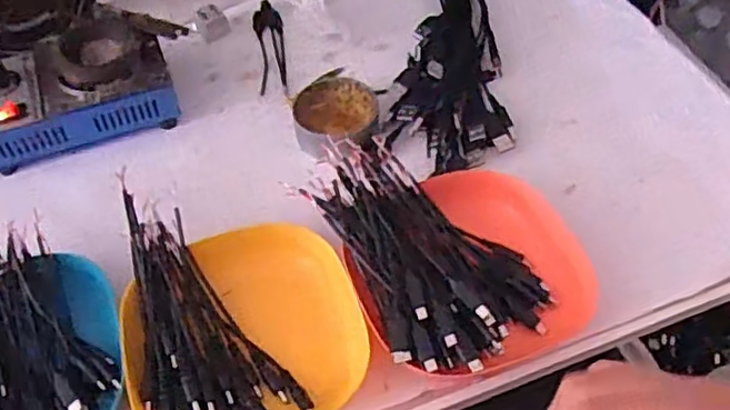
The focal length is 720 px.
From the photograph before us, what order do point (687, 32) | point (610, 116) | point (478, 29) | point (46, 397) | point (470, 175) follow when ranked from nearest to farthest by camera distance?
point (46, 397) < point (470, 175) < point (610, 116) < point (478, 29) < point (687, 32)

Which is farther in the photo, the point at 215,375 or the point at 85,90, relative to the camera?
the point at 85,90

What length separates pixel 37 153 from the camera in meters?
0.531

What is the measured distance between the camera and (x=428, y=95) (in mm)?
548

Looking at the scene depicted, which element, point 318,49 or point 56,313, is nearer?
point 56,313

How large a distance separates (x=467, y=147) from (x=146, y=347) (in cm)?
26.4

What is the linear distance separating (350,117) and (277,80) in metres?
0.083

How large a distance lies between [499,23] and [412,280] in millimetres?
282

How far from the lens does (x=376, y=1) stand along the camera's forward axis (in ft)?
2.099

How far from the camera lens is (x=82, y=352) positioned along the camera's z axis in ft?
1.392

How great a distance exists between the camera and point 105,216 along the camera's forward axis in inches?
19.06

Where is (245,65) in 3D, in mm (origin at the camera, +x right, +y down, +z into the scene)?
(-104, -122, 623)

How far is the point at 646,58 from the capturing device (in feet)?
1.933

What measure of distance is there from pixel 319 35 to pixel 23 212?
0.924 ft

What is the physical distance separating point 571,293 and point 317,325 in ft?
0.515

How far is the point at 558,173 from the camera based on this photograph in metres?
0.521

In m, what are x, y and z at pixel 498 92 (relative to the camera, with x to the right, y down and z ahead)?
(0.105, -0.088, 0.569)

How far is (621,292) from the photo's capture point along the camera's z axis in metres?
0.456

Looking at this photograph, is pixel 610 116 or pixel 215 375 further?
pixel 610 116

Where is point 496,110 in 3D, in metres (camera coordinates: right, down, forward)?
(0.099, -0.072, 0.549)

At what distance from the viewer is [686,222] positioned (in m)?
0.489

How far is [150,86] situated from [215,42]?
10.9 centimetres

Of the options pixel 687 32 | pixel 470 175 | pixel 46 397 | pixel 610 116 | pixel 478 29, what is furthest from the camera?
pixel 687 32
